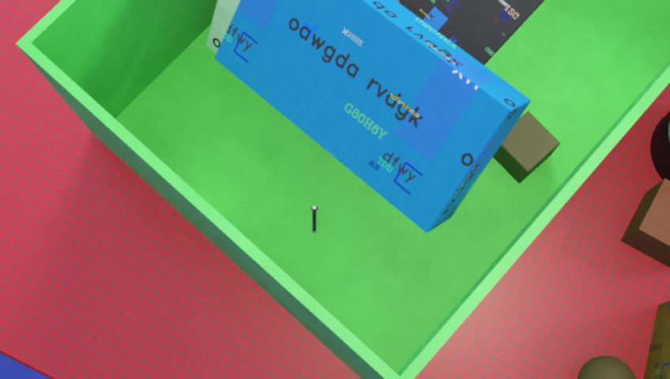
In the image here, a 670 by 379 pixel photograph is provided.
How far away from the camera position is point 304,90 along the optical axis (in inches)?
21.69

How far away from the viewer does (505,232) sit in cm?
67.2

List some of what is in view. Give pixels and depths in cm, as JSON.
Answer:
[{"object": "block", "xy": [525, 148], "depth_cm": 65.4}]

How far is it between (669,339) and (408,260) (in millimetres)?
188

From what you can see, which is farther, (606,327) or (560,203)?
(606,327)

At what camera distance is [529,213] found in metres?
0.676

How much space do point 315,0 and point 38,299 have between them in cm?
31.2

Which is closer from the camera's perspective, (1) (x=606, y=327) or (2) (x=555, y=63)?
(1) (x=606, y=327)

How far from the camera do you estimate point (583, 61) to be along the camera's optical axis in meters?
0.706

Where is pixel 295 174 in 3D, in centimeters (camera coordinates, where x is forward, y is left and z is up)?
(68.4, 3.0, 1.1)

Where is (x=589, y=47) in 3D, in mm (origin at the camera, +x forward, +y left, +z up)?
(709, -200, 111)

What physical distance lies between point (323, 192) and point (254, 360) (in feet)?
0.440

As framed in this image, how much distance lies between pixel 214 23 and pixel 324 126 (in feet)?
0.520

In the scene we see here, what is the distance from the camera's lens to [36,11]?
0.721 metres

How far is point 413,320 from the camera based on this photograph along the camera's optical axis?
2.153 feet

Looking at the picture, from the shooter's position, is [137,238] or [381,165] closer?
[381,165]

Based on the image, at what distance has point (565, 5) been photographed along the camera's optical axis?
0.718 m

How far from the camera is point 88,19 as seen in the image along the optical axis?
1.850 ft
